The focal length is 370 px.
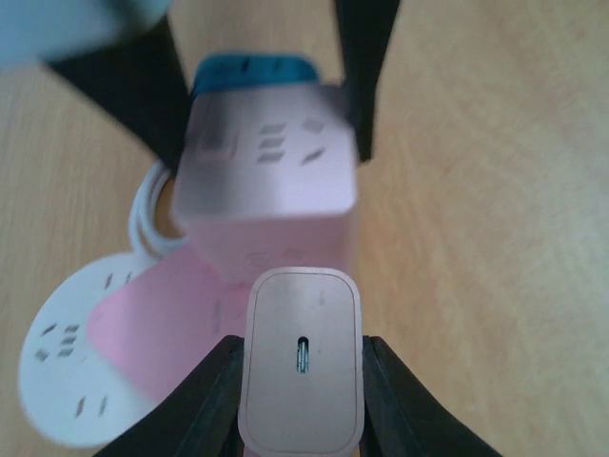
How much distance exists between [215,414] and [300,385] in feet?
0.073

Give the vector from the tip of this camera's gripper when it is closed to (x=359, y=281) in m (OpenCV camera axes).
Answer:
(0.029, -0.005, 0.097)

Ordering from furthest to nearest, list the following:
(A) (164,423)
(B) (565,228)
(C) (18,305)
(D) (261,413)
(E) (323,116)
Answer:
(C) (18,305), (B) (565,228), (E) (323,116), (D) (261,413), (A) (164,423)

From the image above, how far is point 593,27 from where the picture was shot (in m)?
0.189

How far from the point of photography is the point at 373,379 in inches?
3.02

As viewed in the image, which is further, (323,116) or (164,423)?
(323,116)

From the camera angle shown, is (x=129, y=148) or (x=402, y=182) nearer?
(x=402, y=182)

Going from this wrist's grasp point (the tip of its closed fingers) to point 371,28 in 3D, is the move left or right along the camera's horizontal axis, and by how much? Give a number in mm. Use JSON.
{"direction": "right", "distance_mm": 18}

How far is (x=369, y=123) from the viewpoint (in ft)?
0.402

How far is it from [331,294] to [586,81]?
0.598 feet

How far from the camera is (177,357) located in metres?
0.155

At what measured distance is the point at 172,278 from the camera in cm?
17.2

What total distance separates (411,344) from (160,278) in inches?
4.72

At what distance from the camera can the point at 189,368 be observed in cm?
15.3

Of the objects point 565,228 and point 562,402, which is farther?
point 565,228

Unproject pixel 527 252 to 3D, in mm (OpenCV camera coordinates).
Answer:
(100, 12, 164)

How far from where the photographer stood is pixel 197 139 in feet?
0.426

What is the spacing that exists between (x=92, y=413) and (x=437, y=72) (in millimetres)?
260

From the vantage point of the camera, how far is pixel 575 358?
144 mm

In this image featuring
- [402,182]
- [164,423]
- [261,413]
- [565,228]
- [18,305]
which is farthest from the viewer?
[18,305]

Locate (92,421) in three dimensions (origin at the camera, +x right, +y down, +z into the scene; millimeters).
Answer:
(-101, 94, 178)

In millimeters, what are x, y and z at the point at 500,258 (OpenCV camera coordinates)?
(90, 15, 168)

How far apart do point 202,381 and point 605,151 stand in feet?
0.634

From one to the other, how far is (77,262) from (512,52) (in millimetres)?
333

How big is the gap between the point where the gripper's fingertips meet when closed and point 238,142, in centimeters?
7.4

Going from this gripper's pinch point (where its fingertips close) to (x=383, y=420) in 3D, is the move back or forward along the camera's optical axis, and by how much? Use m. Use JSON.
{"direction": "back", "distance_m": 0.026}

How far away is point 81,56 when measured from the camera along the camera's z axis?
97 mm
